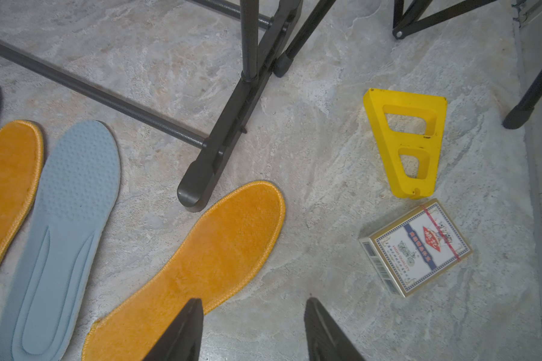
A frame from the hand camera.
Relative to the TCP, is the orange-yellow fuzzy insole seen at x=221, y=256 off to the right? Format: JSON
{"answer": false}
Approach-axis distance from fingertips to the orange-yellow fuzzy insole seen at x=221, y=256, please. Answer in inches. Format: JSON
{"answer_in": 3.8}
